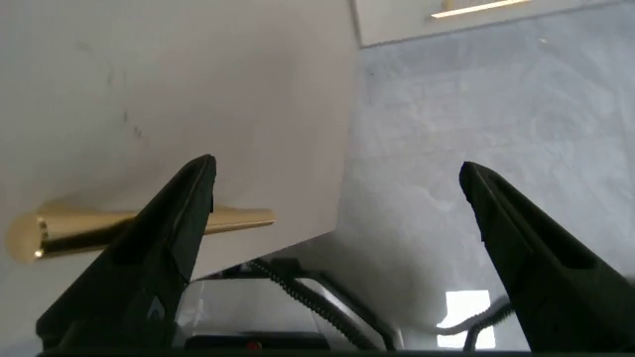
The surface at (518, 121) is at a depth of 73 centimeters.
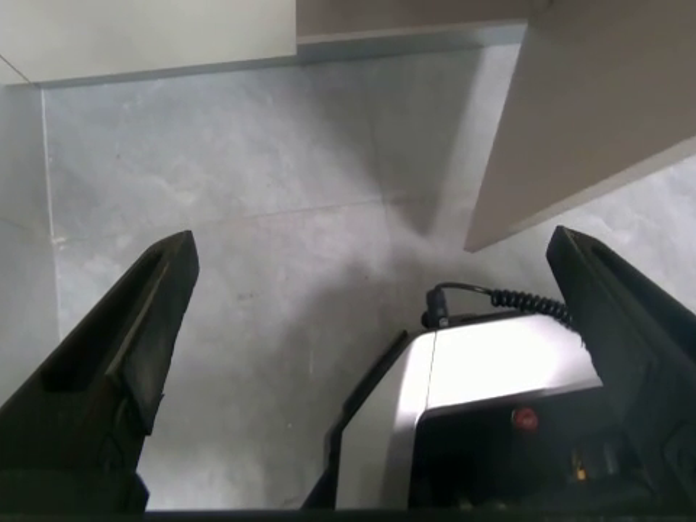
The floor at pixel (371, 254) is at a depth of 84 centimeters.
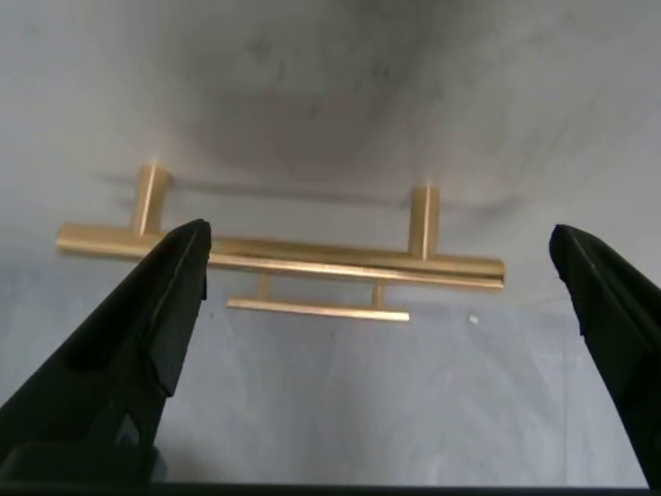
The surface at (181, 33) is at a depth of 11 centimeters.
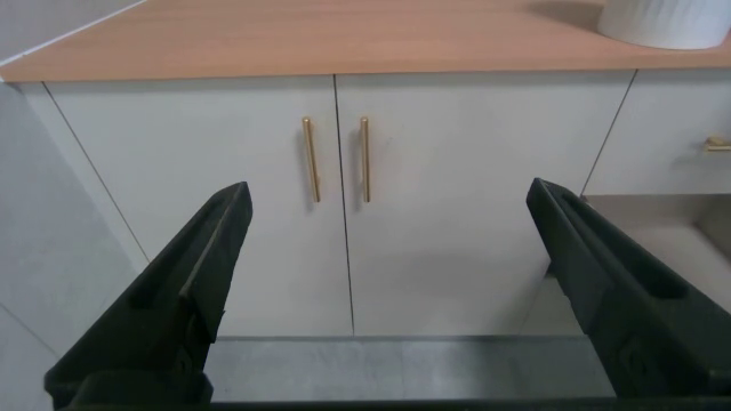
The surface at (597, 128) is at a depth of 56 centimeters.
